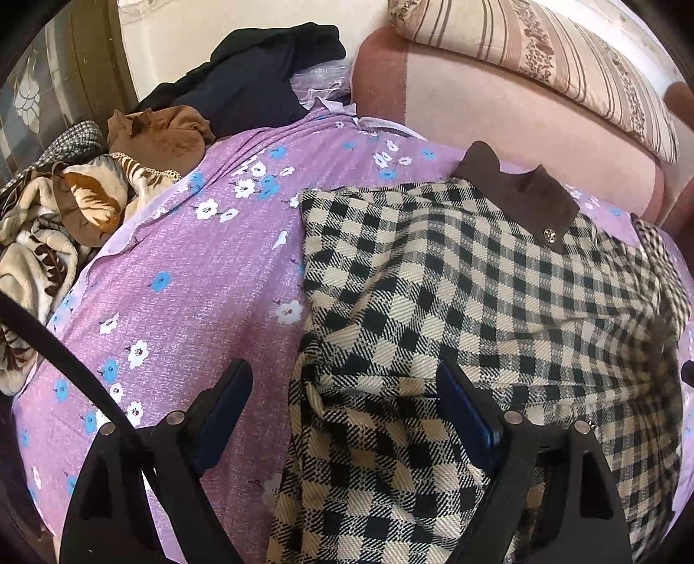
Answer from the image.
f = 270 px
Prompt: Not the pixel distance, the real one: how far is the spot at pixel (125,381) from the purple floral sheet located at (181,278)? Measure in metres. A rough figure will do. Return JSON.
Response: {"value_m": 0.11}

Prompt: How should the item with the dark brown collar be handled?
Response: Grip the cloth gently and smooth out creases

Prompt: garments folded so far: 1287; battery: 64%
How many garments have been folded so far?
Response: So far, 1287 garments have been folded.

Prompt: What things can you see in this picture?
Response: Checked garment, floral sheet, striped cushion, sofa, piled fabrics, gripper jaws

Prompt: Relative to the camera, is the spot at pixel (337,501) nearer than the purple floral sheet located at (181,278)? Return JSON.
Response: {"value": true}

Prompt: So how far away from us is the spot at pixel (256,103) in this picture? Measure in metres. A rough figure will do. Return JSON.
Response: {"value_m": 0.33}

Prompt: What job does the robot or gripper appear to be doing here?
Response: It seems to be folding or laying out a piece of clothing.

